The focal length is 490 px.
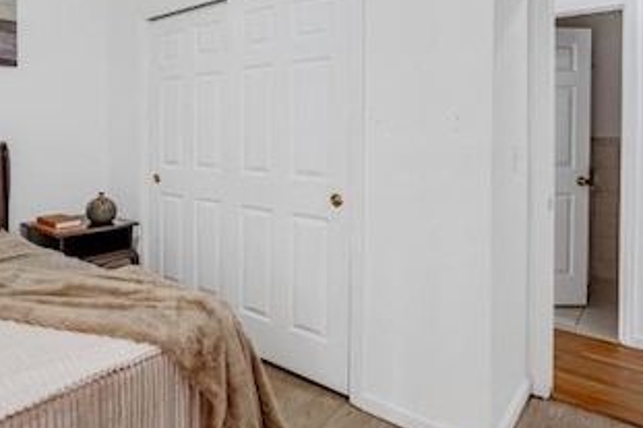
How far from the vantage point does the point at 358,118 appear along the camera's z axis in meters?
2.30

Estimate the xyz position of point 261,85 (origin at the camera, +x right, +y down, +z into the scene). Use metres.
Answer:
(-0.33, -0.70, 2.60)

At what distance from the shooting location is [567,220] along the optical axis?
4.04 meters

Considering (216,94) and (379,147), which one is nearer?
(379,147)

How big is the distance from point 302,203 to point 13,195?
6.04 ft

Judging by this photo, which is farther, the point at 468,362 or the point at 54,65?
the point at 54,65

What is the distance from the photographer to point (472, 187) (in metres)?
2.12

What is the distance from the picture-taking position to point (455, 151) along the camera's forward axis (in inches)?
83.7

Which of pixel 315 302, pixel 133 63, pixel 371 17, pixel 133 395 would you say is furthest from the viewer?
pixel 133 63

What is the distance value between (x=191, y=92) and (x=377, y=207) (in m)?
1.36

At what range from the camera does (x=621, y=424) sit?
2671 mm

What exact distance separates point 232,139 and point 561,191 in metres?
2.44

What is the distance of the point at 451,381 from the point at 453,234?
58cm

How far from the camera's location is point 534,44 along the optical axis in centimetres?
256

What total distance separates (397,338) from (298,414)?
56 centimetres

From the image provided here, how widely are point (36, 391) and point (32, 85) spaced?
244 cm

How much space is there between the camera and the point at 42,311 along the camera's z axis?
1378mm

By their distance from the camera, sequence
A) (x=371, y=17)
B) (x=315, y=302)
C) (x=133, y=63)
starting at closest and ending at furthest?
1. (x=371, y=17)
2. (x=315, y=302)
3. (x=133, y=63)

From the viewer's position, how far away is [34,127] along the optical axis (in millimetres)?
2856

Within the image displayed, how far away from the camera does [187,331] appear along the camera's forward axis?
1423 mm

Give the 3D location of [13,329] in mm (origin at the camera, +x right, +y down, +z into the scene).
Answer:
(-885, 338, 1321)

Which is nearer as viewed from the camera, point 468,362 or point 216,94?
point 468,362

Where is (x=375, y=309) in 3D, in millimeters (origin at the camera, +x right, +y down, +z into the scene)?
(191, 391, 2417)
